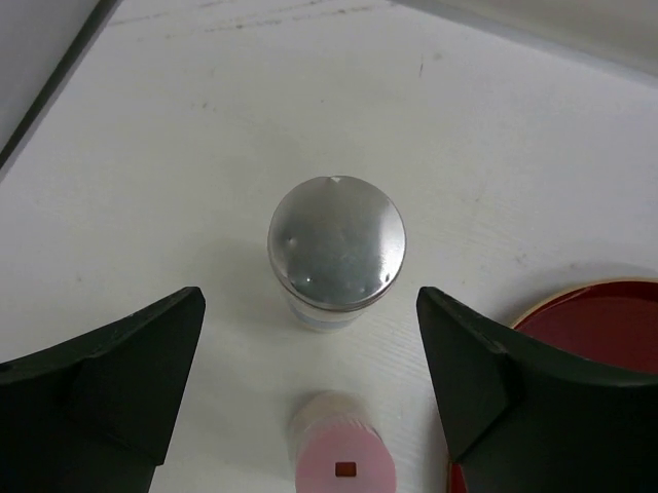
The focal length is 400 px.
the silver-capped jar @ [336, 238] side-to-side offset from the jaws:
0.01 meters to the right
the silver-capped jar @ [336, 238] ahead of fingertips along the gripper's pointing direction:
0.03 meters
